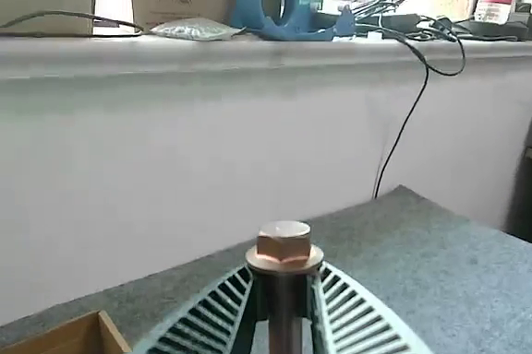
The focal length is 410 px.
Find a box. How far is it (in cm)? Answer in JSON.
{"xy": [159, 4], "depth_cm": 42.0}
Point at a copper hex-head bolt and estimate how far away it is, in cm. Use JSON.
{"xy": [284, 255], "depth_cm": 11.3}
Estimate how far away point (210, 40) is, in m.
0.41
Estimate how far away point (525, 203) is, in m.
1.26
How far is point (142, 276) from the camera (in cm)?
46.7
